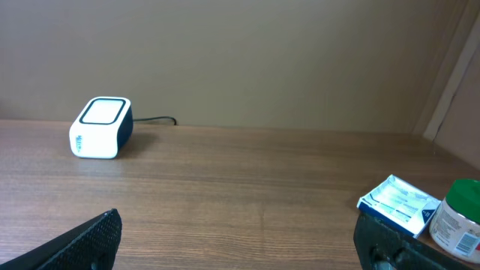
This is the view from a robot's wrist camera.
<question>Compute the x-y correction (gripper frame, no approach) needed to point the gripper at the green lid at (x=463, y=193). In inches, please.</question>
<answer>11.0 in to the right, 4.7 in down</answer>
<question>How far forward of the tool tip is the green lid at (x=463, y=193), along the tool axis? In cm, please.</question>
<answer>17.2 cm</answer>
